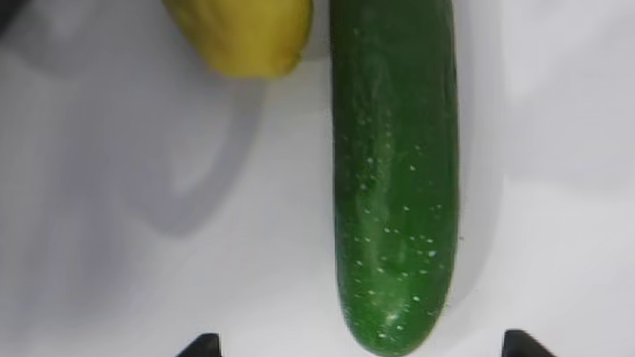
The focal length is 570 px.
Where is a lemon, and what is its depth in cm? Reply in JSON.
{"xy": [243, 28], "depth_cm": 18.7}
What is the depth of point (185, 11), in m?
0.187
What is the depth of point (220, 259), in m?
0.231
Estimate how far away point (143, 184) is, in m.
0.230
